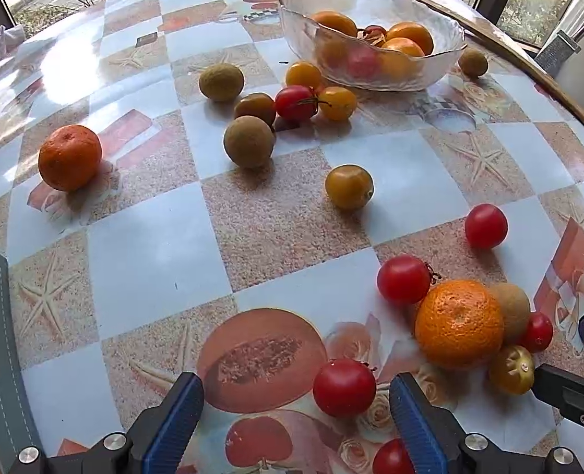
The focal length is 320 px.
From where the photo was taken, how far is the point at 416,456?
2.88 inches

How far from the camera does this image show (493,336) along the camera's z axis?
0.10 meters

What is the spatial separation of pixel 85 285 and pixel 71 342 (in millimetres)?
29

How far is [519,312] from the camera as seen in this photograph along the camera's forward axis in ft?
0.37

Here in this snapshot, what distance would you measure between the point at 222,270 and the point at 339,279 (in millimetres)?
51

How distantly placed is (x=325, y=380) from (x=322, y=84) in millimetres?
177

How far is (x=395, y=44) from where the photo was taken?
176 mm

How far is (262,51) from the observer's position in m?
0.22

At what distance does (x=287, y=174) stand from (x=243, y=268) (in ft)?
0.18

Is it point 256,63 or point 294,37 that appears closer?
point 294,37

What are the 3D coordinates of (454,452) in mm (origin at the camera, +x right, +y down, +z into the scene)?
(41, 52, 60)

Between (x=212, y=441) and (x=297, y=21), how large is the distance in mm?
214

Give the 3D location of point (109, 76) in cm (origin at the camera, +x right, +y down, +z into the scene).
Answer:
(-14.5, -13.8, 20.9)

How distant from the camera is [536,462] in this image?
51 mm

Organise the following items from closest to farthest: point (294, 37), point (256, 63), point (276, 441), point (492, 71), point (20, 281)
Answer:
1. point (276, 441)
2. point (20, 281)
3. point (294, 37)
4. point (256, 63)
5. point (492, 71)

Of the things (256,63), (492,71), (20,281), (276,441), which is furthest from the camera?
(492,71)

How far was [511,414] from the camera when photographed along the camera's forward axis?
4.32 inches

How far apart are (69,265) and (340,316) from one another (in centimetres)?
13.7

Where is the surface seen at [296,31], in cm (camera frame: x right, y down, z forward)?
(0.2, -12.6, 16.6)

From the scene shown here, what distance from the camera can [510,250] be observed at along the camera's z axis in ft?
0.49

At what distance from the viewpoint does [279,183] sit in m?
0.16

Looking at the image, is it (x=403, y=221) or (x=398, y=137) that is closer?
(x=403, y=221)

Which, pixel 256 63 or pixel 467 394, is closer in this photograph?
pixel 467 394
